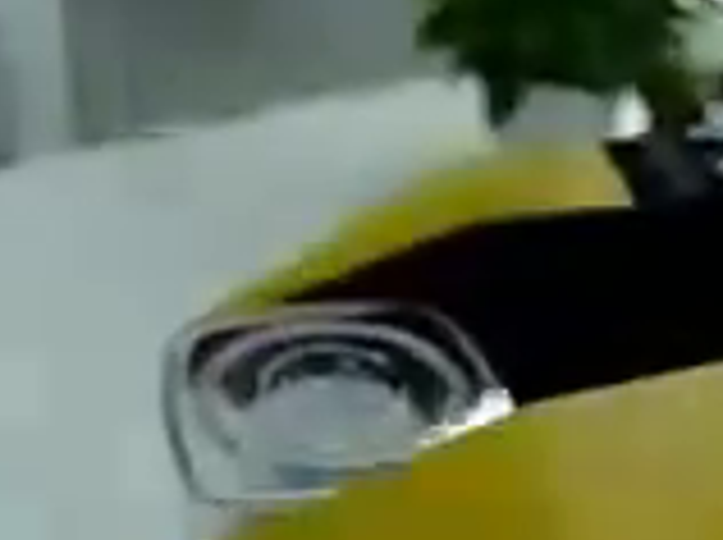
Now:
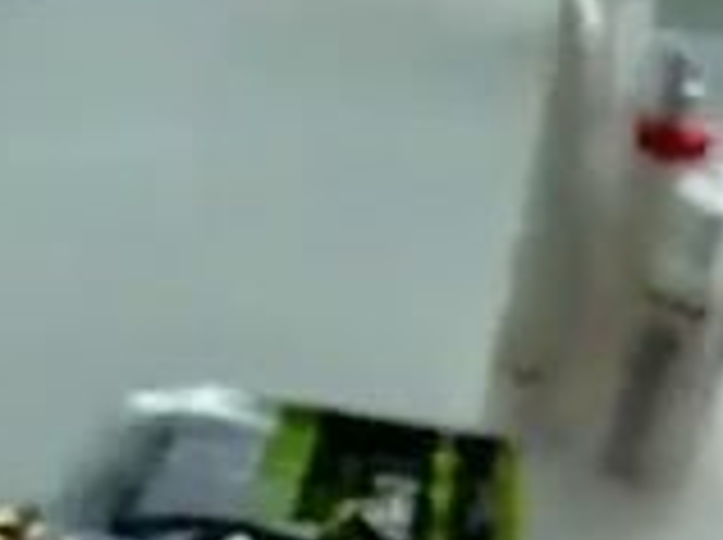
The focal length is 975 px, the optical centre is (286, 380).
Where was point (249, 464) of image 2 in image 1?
out of view
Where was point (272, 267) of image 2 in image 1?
out of view
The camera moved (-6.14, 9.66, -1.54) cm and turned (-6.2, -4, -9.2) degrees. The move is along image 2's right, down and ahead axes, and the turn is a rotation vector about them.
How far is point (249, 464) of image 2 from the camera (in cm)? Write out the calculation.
Same point in image 1: out of view, so can't triangulate
Depth ≈ 36.1 cm
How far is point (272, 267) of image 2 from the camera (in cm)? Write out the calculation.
Same point in image 1: out of view, so can't triangulate
Depth ≈ 50.4 cm
